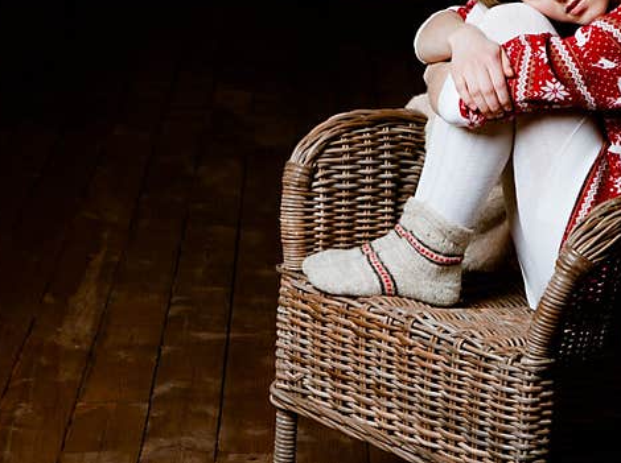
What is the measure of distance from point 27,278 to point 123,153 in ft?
2.84

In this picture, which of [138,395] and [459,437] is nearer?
[459,437]

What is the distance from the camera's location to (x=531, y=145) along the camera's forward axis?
1.61m

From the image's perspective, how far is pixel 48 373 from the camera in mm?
2317

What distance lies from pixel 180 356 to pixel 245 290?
1.09 ft

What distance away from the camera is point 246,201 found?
3.21m

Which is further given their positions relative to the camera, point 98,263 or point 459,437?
point 98,263

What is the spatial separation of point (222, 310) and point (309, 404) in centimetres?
84

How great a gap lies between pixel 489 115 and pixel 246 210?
1.63 metres

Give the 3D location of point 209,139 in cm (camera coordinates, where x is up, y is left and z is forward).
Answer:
(23, 26, 368)

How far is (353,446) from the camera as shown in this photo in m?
2.10

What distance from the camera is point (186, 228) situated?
3.03 meters

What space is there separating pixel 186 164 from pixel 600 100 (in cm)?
202

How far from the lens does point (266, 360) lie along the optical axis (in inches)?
93.8

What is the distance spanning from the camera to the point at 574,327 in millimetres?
1540

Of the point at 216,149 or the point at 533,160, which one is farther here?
the point at 216,149

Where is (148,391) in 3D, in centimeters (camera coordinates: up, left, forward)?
(-25, 25, 226)

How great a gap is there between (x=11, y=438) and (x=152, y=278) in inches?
27.2

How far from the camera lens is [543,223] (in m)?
1.63

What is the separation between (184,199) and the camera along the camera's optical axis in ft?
10.6

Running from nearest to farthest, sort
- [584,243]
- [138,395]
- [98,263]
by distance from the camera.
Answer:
[584,243]
[138,395]
[98,263]

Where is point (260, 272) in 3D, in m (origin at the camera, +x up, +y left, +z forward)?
(-0.08, 0.10, 2.79)

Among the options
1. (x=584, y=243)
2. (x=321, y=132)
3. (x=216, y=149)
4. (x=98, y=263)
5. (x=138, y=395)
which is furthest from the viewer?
(x=216, y=149)
